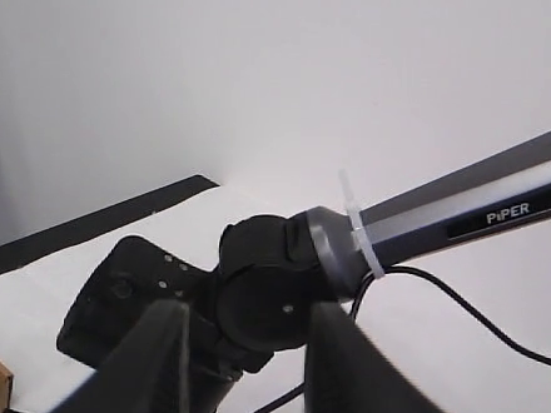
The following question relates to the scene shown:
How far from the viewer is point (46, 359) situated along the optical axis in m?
0.61

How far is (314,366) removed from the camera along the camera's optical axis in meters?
0.11

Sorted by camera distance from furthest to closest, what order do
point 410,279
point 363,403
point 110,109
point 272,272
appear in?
1. point 110,109
2. point 410,279
3. point 272,272
4. point 363,403

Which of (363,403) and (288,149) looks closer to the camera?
(363,403)

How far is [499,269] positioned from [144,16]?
662 millimetres

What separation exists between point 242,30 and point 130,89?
275 mm

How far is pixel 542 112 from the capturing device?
0.71 m

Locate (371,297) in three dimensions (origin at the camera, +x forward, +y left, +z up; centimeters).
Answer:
(81.4, -12.3, -11.7)

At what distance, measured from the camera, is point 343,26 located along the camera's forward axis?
809 mm

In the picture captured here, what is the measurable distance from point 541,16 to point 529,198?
45.6cm

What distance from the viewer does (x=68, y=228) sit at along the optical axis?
2.665 feet

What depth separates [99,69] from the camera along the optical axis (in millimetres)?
1105

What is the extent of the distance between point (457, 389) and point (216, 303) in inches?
17.24

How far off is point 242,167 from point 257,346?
644 mm

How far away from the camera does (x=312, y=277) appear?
0.34 m

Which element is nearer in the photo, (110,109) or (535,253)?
(535,253)

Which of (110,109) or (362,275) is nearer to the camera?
(362,275)

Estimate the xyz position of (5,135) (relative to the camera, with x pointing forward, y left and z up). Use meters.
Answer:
(1.353, 0.603, 0.158)

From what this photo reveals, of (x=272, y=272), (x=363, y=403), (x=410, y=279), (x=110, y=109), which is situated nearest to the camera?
(x=363, y=403)

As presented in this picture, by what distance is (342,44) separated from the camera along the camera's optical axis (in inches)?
32.22

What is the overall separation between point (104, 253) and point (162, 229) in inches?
4.05

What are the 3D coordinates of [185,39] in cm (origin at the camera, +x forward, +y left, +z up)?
(96.5, 14.2, 26.5)

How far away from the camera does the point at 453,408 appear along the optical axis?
67.1 centimetres
